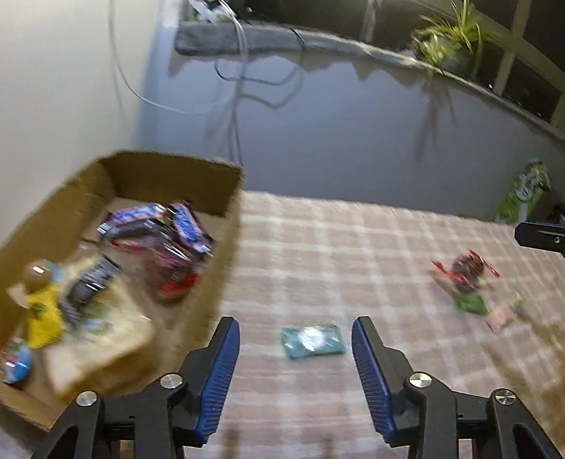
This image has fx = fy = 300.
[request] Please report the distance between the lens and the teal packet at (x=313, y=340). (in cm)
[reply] About 21.0 cm.
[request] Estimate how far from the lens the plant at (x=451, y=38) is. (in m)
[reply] About 0.550 m.
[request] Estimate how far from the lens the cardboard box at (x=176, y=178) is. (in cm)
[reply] About 29.5 cm.
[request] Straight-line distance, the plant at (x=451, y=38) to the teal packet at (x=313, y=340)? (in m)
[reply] About 0.782 m.
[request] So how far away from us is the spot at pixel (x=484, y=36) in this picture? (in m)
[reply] About 0.537 m.
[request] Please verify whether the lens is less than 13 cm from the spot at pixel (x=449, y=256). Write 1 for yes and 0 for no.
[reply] 0
